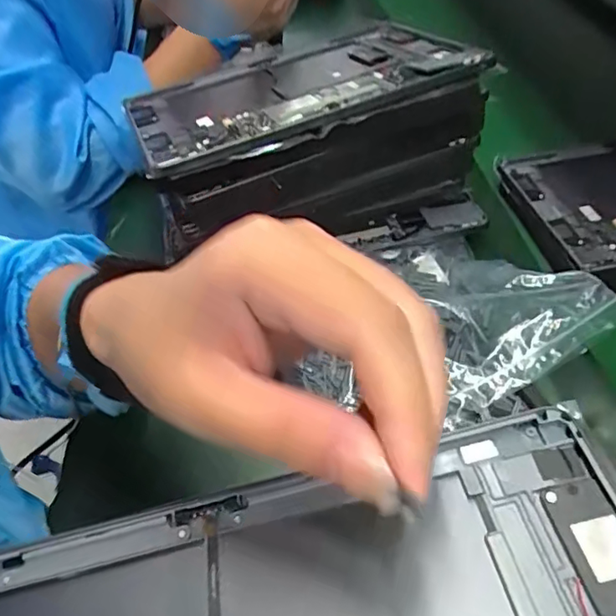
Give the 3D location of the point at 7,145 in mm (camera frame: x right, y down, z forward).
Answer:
(-292, -158, 524)

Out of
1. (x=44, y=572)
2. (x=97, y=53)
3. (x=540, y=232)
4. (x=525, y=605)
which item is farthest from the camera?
(x=97, y=53)

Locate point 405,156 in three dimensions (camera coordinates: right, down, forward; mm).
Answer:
(78, -122, 433)

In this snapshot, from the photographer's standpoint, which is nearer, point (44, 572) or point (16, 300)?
point (44, 572)

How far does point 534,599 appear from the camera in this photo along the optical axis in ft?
0.509

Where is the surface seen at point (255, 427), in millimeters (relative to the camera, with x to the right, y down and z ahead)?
(-14, 31, 139)

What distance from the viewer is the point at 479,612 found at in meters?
0.154

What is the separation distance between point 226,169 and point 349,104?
0.095 metres

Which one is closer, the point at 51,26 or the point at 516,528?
the point at 516,528

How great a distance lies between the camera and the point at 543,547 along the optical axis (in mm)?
162

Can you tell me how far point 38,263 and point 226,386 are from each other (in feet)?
0.717

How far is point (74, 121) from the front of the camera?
52.8 centimetres

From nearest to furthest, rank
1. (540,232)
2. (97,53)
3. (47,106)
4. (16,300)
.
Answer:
1. (16,300)
2. (540,232)
3. (47,106)
4. (97,53)

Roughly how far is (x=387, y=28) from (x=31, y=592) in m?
0.474

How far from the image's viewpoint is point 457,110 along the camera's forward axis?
373 mm

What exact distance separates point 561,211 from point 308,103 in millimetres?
263

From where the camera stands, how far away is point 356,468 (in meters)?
0.123

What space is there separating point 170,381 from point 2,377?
208 millimetres

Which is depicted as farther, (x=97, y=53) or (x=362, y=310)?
(x=97, y=53)

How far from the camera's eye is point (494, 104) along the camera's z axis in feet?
1.401

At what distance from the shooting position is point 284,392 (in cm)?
13.8

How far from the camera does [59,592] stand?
180mm

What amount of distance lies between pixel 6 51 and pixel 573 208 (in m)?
0.530
